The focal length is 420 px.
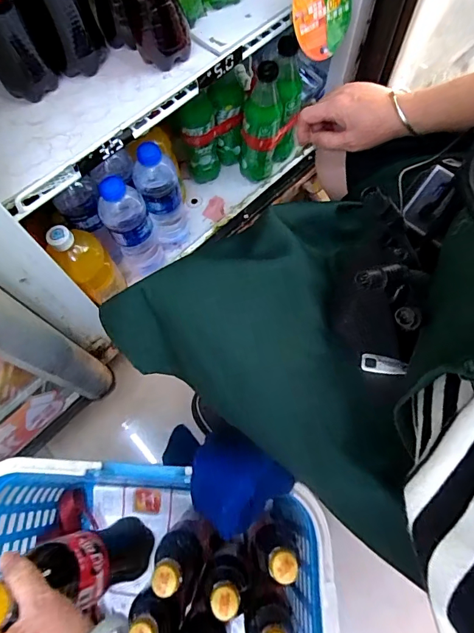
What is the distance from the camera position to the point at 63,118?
42.2cm

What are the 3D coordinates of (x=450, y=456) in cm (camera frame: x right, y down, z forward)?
(7.6, 4.7, 16.6)

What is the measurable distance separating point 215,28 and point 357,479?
0.50 meters

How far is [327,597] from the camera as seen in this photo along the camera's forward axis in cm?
50.3

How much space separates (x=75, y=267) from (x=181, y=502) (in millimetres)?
417

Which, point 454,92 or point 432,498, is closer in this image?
point 432,498

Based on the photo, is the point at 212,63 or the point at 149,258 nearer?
the point at 212,63

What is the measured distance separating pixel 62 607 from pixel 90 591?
0.08 metres

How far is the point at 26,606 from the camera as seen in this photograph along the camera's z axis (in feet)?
1.14

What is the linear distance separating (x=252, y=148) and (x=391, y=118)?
300 mm

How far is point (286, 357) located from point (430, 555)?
22.6cm

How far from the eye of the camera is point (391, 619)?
2.277 feet

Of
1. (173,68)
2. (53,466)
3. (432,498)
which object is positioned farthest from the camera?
(53,466)

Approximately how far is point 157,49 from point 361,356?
0.38m

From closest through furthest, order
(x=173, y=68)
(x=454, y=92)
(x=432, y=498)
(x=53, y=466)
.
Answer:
(x=432, y=498), (x=454, y=92), (x=173, y=68), (x=53, y=466)

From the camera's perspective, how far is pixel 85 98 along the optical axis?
43.6cm

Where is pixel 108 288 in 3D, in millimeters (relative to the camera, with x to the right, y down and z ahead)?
(-194, -49, 616)

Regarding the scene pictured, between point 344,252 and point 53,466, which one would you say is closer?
point 344,252

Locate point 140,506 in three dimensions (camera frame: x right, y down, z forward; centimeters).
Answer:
(-16.2, 29.6, 74.7)

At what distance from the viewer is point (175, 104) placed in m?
0.44

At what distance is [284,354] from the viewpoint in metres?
0.38

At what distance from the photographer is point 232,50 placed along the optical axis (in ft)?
1.42

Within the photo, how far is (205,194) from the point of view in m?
0.75
